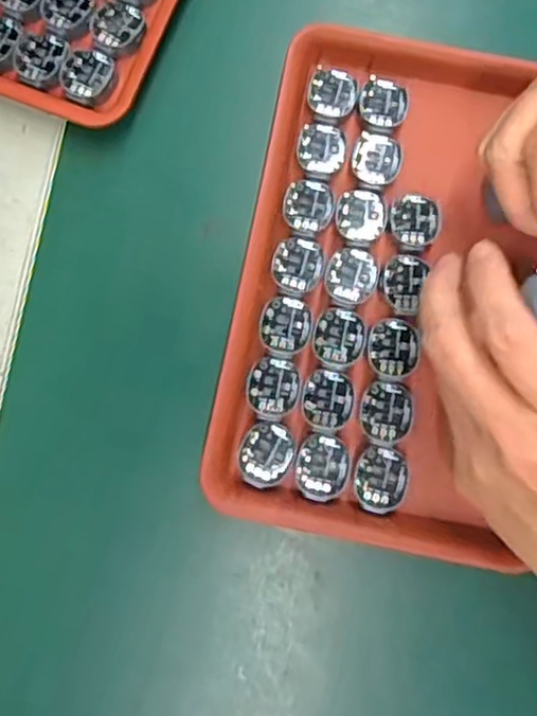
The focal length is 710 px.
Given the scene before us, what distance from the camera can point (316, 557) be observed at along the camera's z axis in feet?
1.160

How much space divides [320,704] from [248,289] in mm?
186

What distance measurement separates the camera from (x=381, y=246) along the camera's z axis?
1.120 feet

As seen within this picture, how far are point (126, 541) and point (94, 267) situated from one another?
0.130 meters

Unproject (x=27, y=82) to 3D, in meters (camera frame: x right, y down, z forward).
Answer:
(-0.122, -0.141, 0.342)

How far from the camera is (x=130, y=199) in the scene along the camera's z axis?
36.0 centimetres

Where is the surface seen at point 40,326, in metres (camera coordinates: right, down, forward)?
(-0.111, -0.019, 0.354)

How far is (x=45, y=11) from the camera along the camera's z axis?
344 mm

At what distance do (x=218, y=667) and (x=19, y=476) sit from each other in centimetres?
12.5

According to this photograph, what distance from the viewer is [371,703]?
347mm

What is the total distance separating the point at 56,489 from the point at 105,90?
19.3cm

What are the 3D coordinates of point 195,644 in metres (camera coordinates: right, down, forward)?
(-0.033, 0.124, 0.355)

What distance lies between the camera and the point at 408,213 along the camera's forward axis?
342mm

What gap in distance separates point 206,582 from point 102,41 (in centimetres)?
26.7

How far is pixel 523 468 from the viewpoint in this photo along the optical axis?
274 millimetres

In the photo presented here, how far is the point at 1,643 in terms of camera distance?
347 mm

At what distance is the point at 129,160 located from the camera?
14.05 inches
